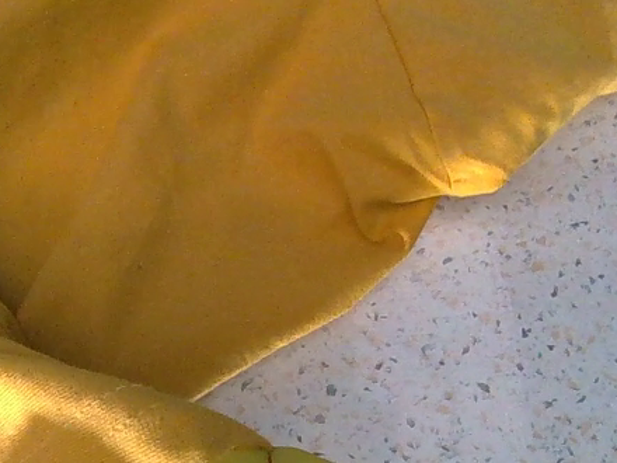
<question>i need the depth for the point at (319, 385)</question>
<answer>approximately 18.3 centimeters</answer>
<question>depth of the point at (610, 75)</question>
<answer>approximately 18.8 centimeters</answer>
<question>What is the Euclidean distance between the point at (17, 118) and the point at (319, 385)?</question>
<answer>approximately 14.4 centimeters</answer>
